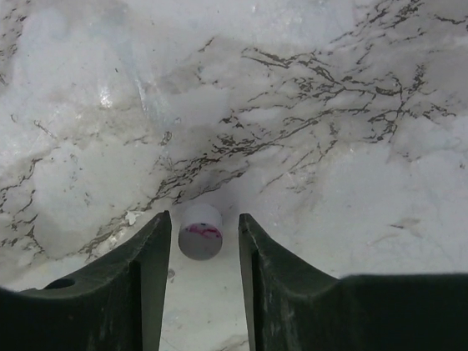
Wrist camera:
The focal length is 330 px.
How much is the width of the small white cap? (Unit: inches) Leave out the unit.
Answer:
0.7
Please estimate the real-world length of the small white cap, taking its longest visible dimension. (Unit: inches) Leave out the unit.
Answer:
1.0
